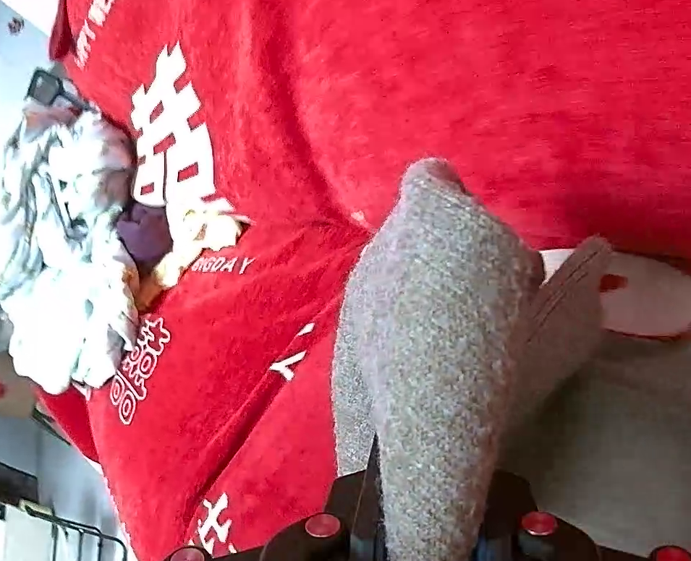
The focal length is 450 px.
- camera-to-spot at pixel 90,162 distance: 71.0 cm.
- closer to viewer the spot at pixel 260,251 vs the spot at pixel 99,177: The spot at pixel 260,251.
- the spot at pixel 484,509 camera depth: 7.3 cm.
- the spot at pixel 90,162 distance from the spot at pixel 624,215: 82.8 cm.
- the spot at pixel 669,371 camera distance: 16.6 cm.
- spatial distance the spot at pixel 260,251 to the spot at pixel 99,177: 41.2 cm.
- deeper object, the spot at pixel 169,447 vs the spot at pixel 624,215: The spot at pixel 169,447.
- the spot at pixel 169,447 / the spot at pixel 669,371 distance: 50.4 cm.
